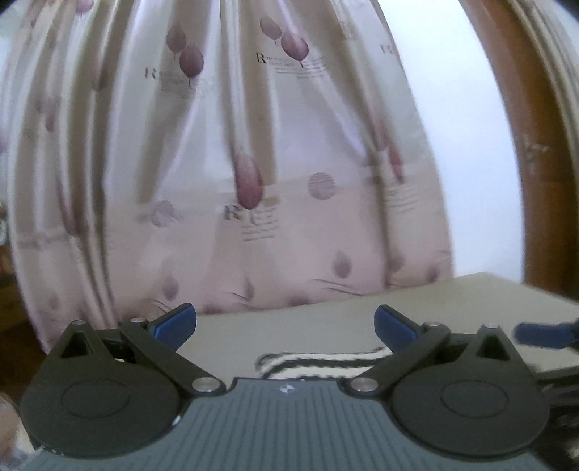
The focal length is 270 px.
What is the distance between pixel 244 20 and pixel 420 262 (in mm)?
906

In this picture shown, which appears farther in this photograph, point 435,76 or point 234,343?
point 435,76

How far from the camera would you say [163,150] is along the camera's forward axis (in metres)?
0.70

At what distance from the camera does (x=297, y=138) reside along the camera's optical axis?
69.5 cm

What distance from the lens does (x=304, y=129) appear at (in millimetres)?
698

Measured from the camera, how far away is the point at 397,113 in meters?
0.70

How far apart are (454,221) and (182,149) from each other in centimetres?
88.2

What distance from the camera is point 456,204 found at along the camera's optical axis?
77.8 cm

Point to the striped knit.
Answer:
(322,364)

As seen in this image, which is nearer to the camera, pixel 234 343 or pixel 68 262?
pixel 234 343

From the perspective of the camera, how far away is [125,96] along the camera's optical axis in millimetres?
609

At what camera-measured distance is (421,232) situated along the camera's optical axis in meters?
0.74

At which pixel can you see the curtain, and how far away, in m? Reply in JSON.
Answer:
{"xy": [253, 163], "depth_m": 0.651}

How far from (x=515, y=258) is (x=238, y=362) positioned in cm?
107.8

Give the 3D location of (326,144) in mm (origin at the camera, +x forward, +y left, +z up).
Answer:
(716, -110, 273)

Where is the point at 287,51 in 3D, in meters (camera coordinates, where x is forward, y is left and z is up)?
(0.670, -0.002, 0.570)

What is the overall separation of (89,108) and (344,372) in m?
1.01

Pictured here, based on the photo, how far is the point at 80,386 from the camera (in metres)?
0.05
